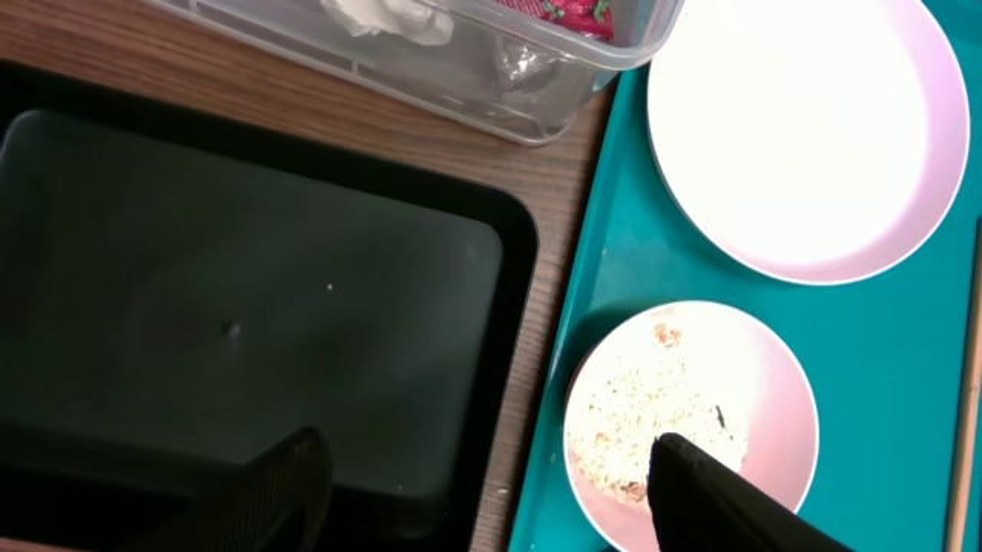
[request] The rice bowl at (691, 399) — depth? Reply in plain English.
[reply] The distance from the camera to the rice bowl at (691, 399) is 25.6 cm.
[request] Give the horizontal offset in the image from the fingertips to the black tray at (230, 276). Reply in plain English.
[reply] The side-to-side move that centers the gripper on the black tray at (230, 276) is 12.9 cm to the left.
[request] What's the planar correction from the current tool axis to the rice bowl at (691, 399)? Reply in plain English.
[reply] The sideways and vertical offset from the gripper's axis to the rice bowl at (691, 399) is 10.3 cm to the right and 9.7 cm down.
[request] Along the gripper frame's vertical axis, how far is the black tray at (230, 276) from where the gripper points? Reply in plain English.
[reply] The up/down offset of the black tray at (230, 276) from the tool axis, in the gripper's frame, is 3.6 cm down.
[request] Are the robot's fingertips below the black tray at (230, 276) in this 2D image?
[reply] Yes.
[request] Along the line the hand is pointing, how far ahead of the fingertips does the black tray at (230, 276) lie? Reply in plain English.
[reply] The fingertips would draw even with the black tray at (230, 276) after a forward move of 15.0 cm.
